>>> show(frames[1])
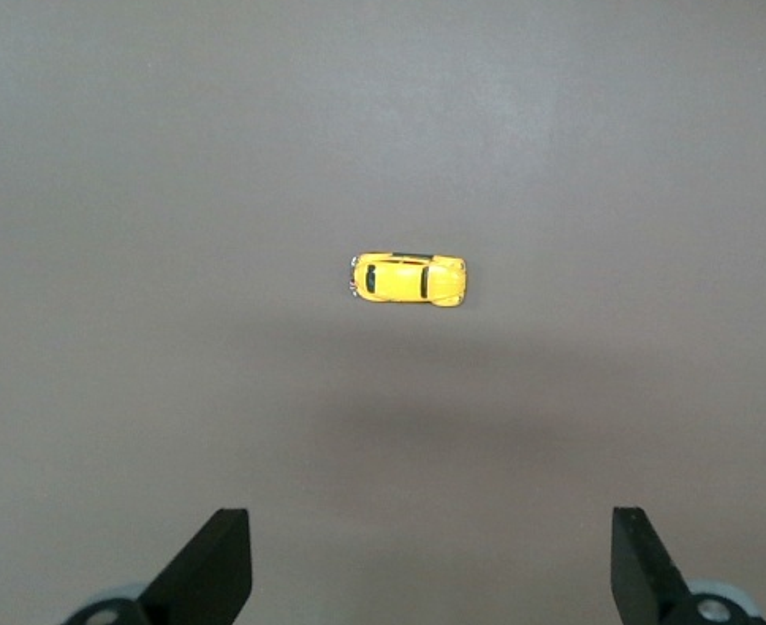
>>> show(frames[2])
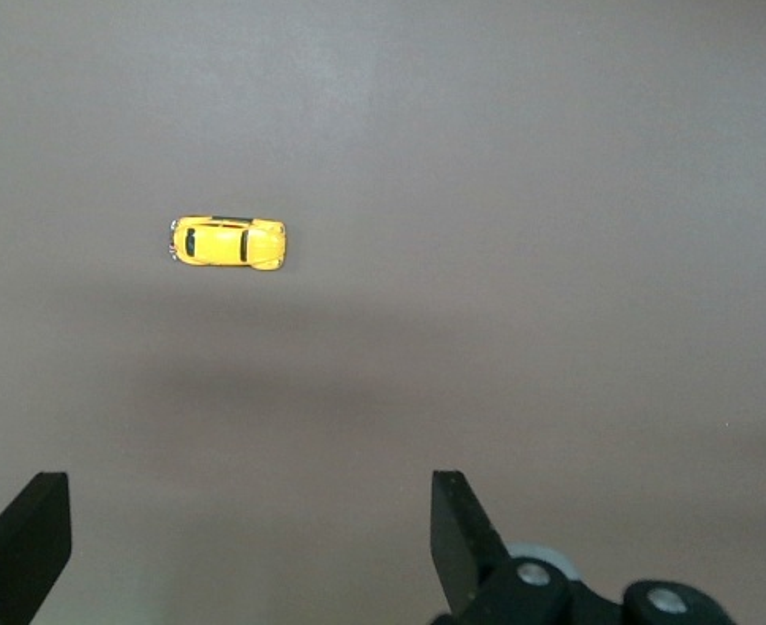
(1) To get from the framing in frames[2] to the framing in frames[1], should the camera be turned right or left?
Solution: Left.
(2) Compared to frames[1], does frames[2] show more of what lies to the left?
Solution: No.
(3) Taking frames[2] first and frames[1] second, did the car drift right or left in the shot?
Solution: Right.
